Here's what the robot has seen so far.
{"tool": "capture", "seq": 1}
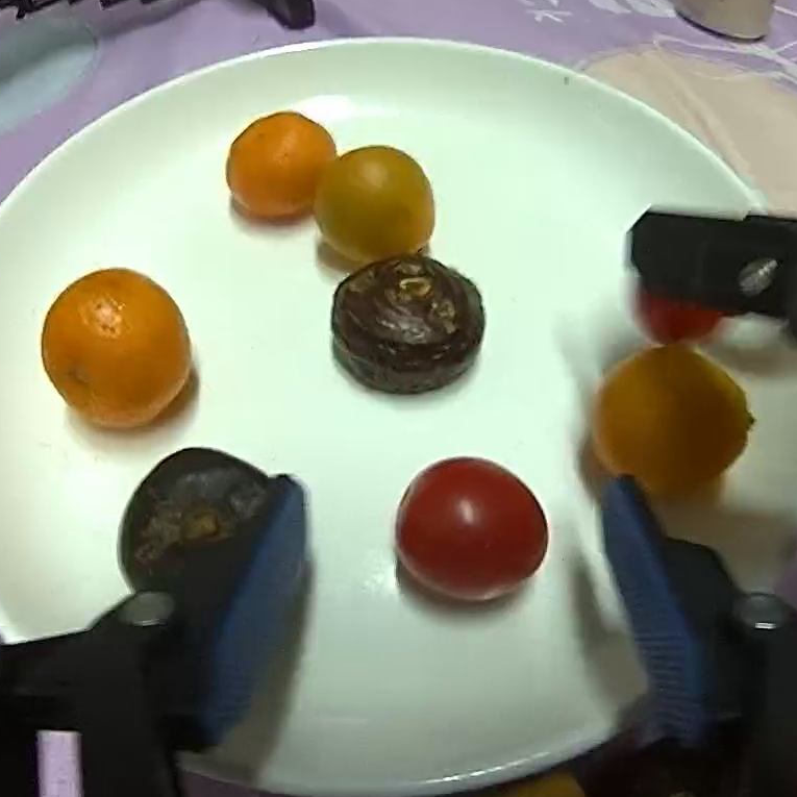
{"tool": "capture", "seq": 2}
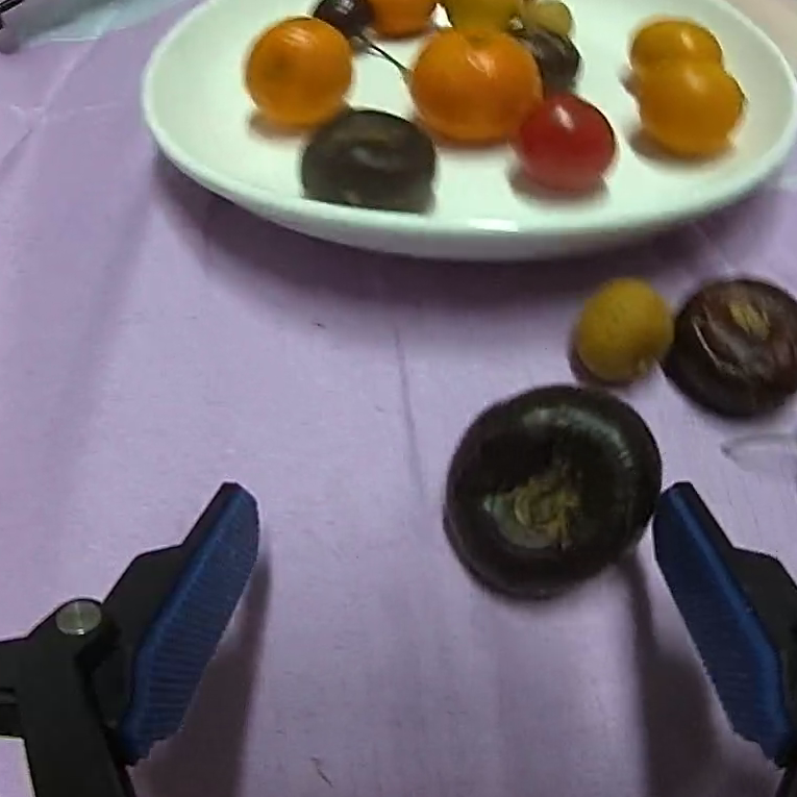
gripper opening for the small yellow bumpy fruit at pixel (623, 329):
3 cm
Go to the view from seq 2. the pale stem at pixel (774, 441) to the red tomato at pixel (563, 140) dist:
10 cm
